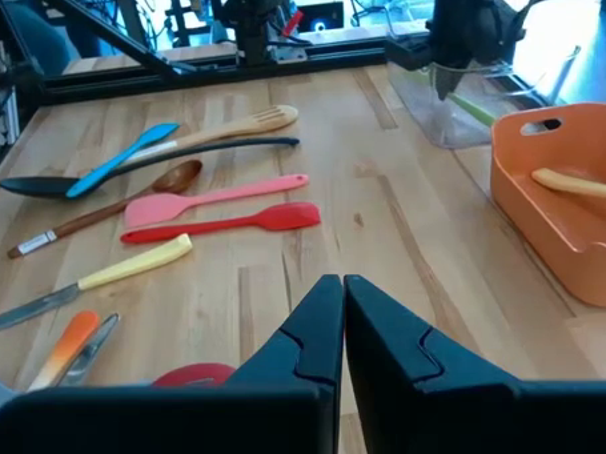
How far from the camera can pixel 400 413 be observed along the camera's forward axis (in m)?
0.07

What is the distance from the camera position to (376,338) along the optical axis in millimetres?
76

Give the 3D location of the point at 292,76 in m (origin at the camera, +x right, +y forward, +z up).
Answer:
(-0.017, 0.719, 0.250)

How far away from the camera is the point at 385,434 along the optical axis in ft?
0.24

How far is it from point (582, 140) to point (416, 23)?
344mm

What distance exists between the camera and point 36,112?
0.69 metres

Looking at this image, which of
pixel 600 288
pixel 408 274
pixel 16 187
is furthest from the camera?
pixel 16 187

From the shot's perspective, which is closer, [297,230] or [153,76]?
[297,230]

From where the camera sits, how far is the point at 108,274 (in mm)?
412

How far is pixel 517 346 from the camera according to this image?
1.106 ft

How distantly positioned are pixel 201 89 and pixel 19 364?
1.612 ft

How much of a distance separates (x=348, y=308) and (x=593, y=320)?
347 mm

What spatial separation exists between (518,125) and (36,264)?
511mm

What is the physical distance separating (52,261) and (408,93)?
0.48 meters

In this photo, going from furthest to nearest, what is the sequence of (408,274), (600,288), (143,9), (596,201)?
(143,9)
(596,201)
(408,274)
(600,288)

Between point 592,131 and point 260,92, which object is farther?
point 260,92

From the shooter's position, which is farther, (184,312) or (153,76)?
(153,76)

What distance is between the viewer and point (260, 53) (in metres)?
0.71

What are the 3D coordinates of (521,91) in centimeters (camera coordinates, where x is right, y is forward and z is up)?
(31.3, 61.4, 19.5)

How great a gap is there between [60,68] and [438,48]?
64.3cm

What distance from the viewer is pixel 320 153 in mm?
548

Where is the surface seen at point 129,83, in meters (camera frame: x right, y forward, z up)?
(-0.282, 0.707, 0.235)

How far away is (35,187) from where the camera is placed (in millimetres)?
493
